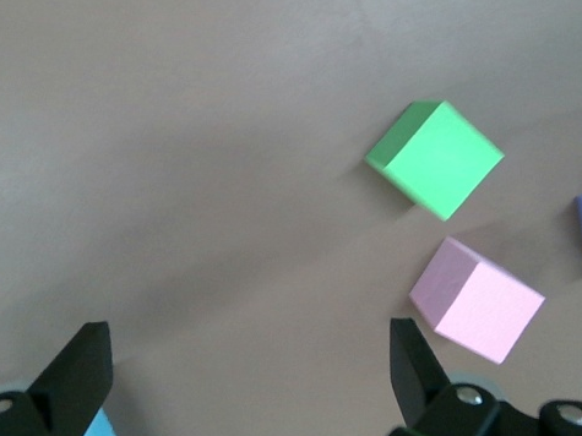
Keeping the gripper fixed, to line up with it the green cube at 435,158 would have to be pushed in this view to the left.
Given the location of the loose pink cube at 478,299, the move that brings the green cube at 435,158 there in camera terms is 4 cm right, 10 cm down and 1 cm forward.
